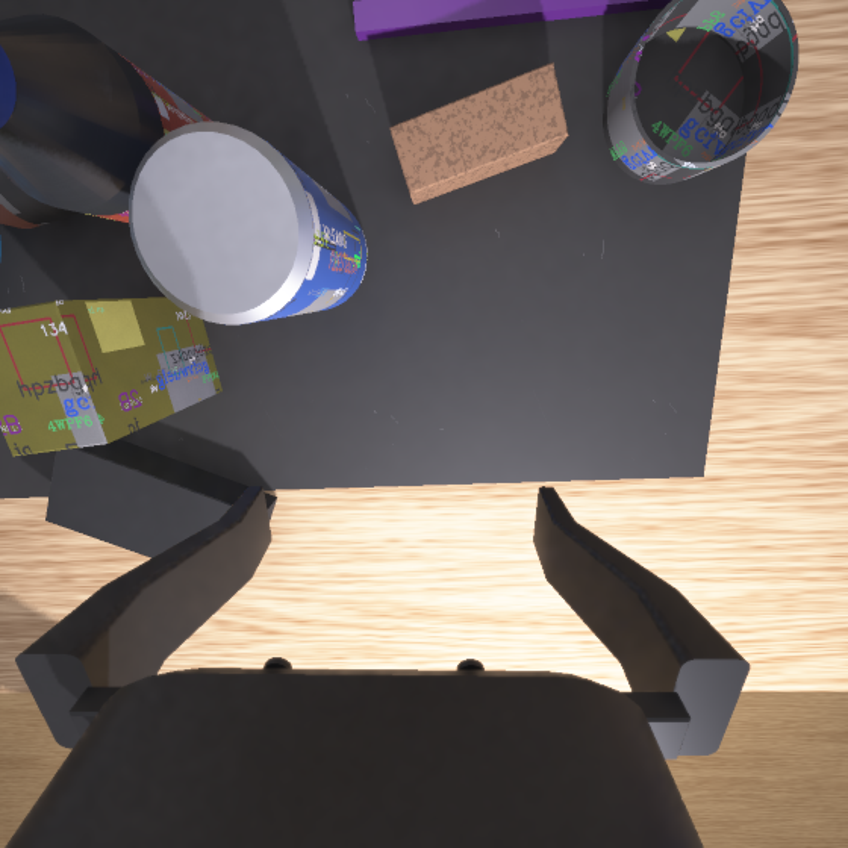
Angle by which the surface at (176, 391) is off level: 90°
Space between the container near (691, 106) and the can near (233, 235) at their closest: 142 mm
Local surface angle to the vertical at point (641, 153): 0°
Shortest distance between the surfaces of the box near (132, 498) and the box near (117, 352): 38 mm
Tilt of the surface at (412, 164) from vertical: 90°
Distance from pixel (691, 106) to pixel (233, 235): 243 mm
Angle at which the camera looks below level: 73°
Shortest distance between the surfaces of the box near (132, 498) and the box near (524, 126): 211 mm
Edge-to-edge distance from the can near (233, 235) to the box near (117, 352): 47 mm
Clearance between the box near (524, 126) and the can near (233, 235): 33 mm
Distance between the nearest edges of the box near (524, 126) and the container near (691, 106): 27 mm
